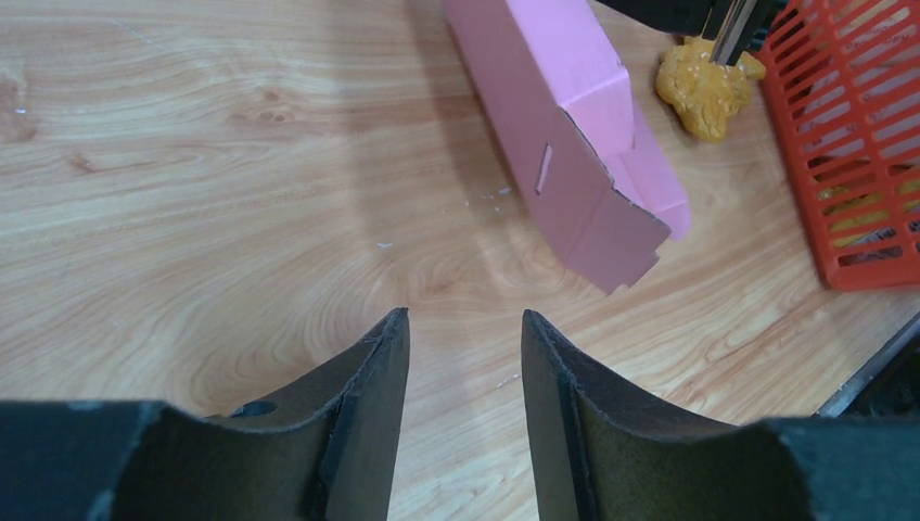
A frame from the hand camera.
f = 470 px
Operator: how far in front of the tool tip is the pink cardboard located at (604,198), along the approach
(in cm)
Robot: It's 3.1 cm.
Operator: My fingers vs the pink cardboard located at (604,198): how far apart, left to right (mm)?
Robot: Probably 45 mm right.
